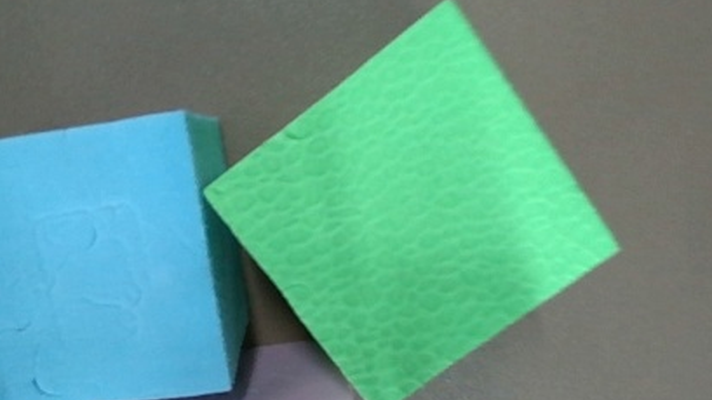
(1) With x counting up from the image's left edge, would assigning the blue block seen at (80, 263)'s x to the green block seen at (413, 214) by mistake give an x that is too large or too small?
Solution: too small
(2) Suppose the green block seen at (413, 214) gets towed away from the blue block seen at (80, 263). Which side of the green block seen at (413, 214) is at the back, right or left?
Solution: left
